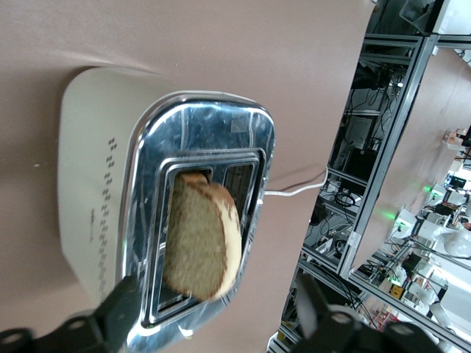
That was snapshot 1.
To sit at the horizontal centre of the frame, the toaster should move right.
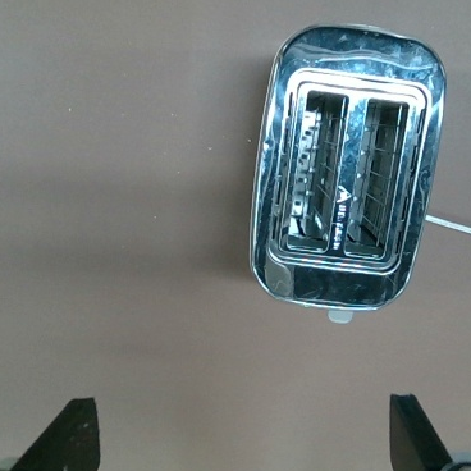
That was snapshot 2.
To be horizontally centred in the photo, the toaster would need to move left.
